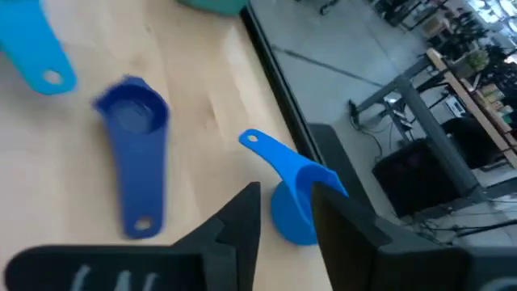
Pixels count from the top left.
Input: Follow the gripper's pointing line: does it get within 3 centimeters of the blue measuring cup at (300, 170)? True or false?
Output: false
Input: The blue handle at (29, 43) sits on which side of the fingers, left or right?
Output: Hmm, left.
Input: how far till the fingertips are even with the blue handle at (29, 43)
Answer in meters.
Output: About 0.086 meters along the axis.
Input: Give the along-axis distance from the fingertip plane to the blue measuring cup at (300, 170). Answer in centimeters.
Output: Roughly 12.9 centimeters ahead of the tips.
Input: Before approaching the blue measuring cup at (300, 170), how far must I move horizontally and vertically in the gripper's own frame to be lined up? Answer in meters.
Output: It's 0.028 meters to the right and 0.053 meters down in the gripper's frame.
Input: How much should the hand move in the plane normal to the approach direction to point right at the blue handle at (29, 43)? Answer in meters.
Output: The in-plane displacement from the gripper axis to the blue handle at (29, 43) amounts to 0.162 meters to the left and 0.060 meters up.
